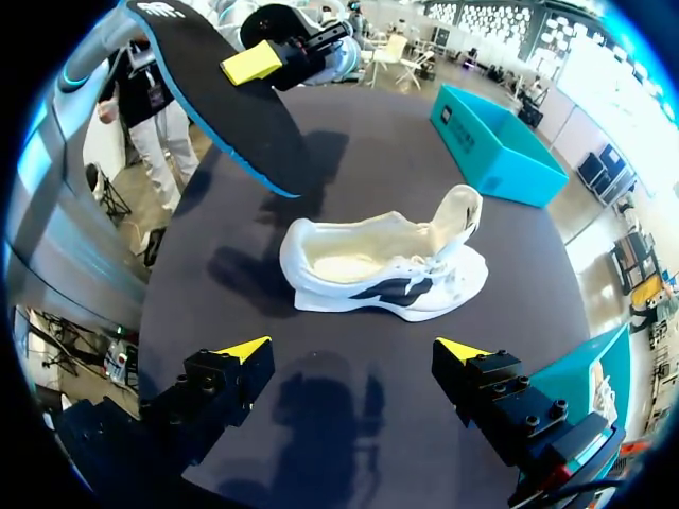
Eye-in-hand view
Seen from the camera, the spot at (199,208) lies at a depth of 13.7 inches.
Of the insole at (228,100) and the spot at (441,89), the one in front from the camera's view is the insole at (228,100).
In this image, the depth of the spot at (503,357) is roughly 2.8 inches.
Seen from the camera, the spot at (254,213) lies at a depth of 13.9 inches.
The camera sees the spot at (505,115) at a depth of 21.2 inches.
